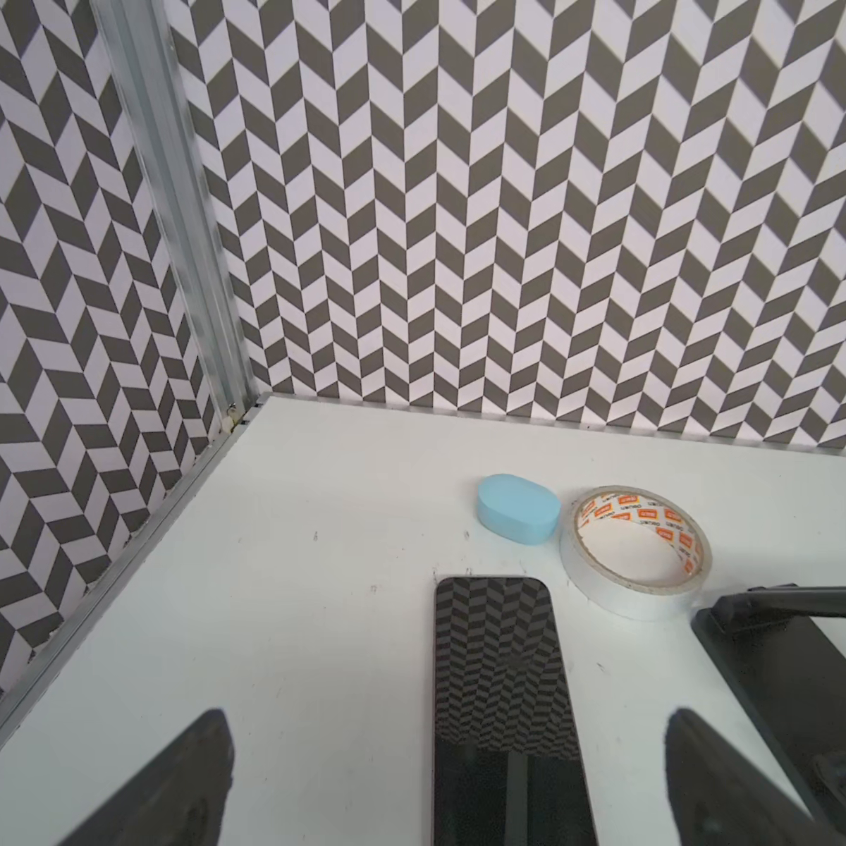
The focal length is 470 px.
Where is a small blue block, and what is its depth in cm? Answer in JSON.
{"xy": [517, 506], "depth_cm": 33.2}
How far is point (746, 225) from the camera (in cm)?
36.5
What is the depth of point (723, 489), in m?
0.386
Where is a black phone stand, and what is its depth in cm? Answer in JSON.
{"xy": [775, 659], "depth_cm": 26.7}
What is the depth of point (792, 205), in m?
0.353
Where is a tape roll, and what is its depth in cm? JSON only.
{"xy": [634, 548], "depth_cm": 33.7}
